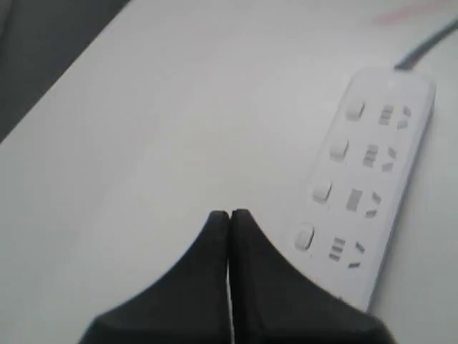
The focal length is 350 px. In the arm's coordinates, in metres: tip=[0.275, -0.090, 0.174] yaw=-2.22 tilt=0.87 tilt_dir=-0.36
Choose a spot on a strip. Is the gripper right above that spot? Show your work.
Strip: at (372, 180)
Going straight down, the gripper lands at: (306, 299)
Offset right in the picture ≈ 0.063 m
Offset up in the picture ≈ 0.084 m
Picture right, in the arm's axes = (cos(yaw), sin(yaw)) = (cos(-2.22), sin(-2.22)) = (-0.605, -0.797)
Picture up, in the arm's axes = (-sin(yaw), cos(yaw)) = (0.797, -0.605)
Move = offset right × picture right + offset up × picture up = 0.063 × (-0.605, -0.797) + 0.084 × (0.797, -0.605) = (0.029, -0.101) m
Goal = tip + move = (0.275, -0.090) + (0.029, -0.101) = (0.304, -0.191) m
Distance to move = √(0.029² + (-0.101)²) = 0.105 m
Lined up (within 0.02 m)? 0.105 ≥ 0.02, so no
